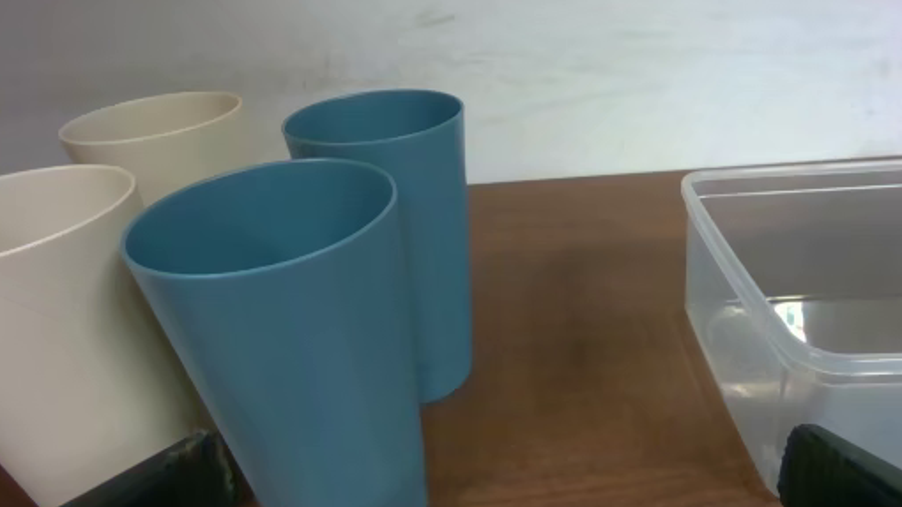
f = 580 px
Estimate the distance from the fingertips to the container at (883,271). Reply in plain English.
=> It's 396 mm.
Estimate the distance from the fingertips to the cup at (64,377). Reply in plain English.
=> It's 218 mm.
